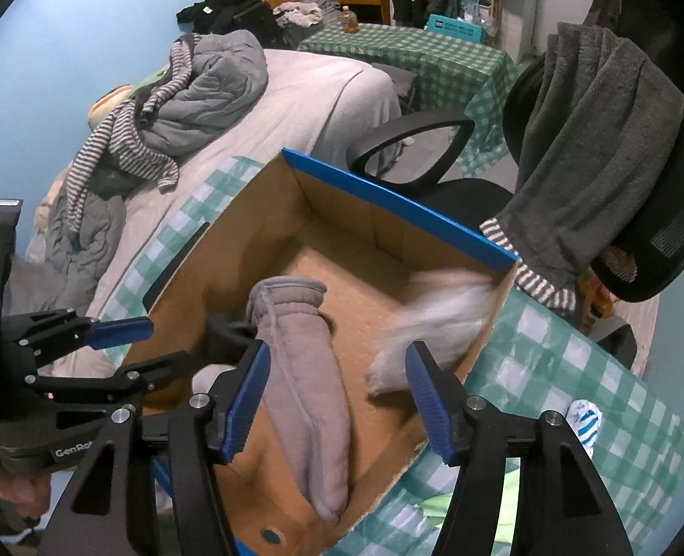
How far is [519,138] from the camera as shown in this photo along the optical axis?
435mm

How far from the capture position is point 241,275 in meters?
0.29

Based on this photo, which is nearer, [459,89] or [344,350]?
[344,350]

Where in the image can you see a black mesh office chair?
(659, 207)

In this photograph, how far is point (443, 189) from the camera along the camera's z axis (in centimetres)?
58.1

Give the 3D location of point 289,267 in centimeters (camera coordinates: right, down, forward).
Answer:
(-6.0, -1.3, 31.9)

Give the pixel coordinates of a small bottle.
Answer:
(345, 22)

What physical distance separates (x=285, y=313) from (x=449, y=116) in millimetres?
508

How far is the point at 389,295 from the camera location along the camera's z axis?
28.6 cm

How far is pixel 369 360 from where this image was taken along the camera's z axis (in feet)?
0.87

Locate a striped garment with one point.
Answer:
[119, 149]

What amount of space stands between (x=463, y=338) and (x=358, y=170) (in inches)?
15.47

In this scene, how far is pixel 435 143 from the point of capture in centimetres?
125.0

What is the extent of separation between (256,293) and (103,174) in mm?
1023

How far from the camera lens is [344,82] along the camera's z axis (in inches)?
33.18

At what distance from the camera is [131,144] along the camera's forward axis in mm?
679

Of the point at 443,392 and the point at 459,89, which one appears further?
the point at 459,89

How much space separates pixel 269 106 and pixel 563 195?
3.091 feet

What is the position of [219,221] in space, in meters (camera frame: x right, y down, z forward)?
(-0.108, -0.050, 0.230)

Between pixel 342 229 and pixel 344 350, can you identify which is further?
pixel 342 229
